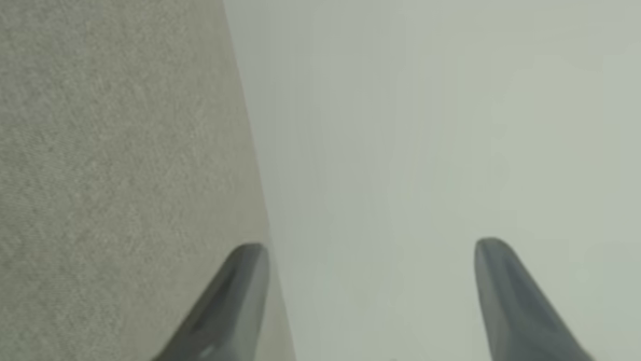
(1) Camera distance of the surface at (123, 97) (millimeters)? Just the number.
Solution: 238
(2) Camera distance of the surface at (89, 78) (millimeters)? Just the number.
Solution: 217
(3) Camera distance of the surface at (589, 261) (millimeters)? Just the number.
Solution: 730
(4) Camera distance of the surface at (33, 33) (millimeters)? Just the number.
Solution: 188
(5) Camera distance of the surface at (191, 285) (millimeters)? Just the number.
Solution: 298
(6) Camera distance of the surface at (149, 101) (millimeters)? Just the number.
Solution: 260
